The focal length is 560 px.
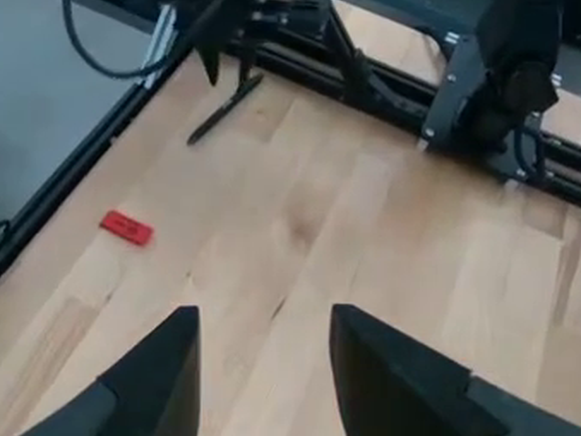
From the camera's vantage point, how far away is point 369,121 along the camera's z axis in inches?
26.97

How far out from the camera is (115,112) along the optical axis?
1.993 ft

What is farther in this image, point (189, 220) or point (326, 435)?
point (189, 220)

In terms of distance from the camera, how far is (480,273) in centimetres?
58.9

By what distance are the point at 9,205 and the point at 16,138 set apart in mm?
242

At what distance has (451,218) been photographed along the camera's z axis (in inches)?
24.50

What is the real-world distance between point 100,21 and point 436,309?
69.28 inches

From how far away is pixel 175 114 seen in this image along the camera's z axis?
2.057ft

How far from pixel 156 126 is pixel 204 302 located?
0.729 ft

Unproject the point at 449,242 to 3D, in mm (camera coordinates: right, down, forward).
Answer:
(163, 26, 603)

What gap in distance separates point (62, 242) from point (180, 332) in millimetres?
458

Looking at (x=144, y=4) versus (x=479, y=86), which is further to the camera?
(x=479, y=86)

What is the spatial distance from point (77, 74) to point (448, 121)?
4.627 feet

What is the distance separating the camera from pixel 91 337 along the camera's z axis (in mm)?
459

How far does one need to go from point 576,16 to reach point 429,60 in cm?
179.0

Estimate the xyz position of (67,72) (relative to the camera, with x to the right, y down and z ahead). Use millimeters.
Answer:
(-717, -467, 1726)

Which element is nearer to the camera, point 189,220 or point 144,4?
point 144,4

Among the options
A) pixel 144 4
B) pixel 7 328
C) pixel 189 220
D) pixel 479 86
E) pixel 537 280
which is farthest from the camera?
pixel 479 86

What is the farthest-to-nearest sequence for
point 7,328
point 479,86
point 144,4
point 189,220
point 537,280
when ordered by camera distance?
point 479,86 > point 537,280 > point 189,220 > point 144,4 > point 7,328

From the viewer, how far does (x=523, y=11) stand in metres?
0.542

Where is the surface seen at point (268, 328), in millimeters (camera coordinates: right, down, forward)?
(-21, 100, 501)

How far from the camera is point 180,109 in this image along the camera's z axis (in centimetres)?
63.4

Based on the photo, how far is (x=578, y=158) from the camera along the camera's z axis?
69.1cm
